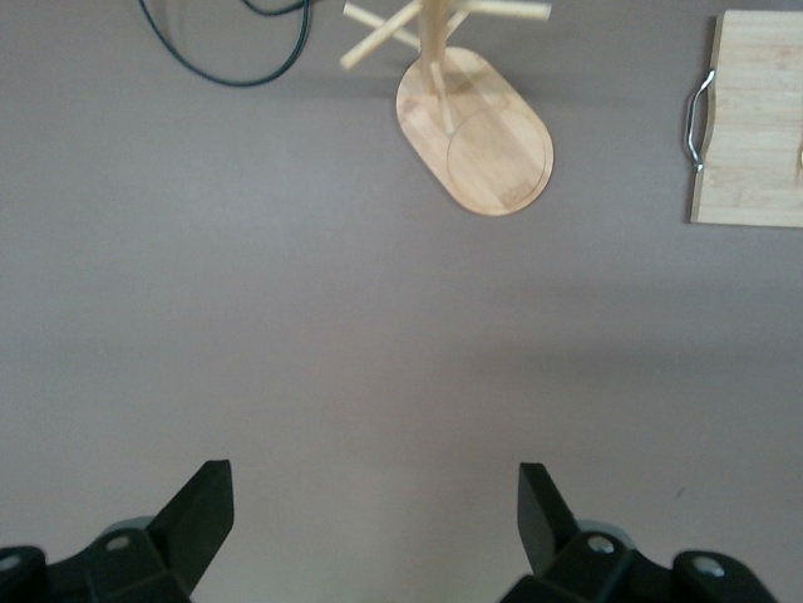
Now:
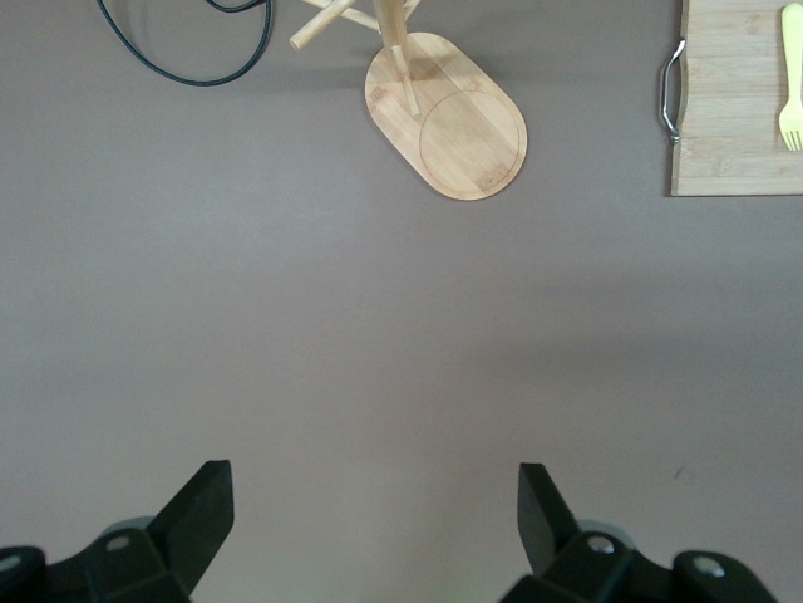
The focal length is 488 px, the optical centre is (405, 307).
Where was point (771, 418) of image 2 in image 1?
[773, 445]
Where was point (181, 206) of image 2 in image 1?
[207, 204]
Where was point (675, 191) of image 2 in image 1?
[695, 218]
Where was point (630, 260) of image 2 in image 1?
[646, 283]
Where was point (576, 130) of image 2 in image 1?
[601, 152]
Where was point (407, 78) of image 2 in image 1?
[443, 95]
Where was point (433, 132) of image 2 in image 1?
[461, 146]
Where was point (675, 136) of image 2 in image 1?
[699, 164]
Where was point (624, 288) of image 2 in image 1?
[638, 310]
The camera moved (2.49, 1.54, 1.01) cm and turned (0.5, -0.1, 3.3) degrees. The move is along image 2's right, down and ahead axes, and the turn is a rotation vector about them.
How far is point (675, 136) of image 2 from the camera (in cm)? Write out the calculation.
In image 1: (699, 164)
Lens distortion: small
Corrected for the turn = (699, 164) rotated by (-0.5, 0.1, -3.3) degrees = (691, 152)
Disparity in x = 691 - 675 = 16 px
Pixels from centre = 691 - 405 = 286 px
Depth = (focal length * move right - pixels from centre * move ahead) / disparity = (488 * 2.49 - 286 * 1.01) / 16 = (1215.12 - 288.86) / 16 = 926.26 / 16 = 57.9 cm
